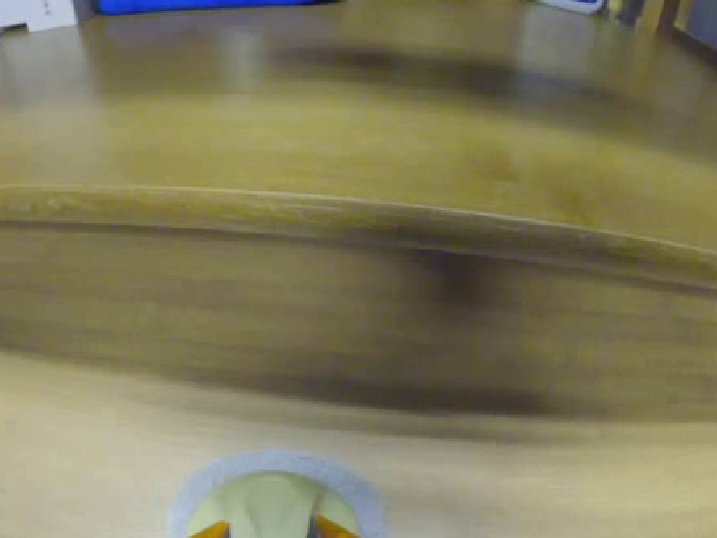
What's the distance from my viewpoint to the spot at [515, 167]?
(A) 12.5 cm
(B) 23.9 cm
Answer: (A)
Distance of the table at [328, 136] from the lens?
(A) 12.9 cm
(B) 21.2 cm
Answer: (A)
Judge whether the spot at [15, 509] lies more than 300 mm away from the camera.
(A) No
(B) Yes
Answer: (A)
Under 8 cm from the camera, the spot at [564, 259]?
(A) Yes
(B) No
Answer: (B)
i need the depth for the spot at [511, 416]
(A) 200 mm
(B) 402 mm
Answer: (A)
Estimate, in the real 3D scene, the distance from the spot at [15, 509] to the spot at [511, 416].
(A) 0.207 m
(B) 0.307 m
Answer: (A)
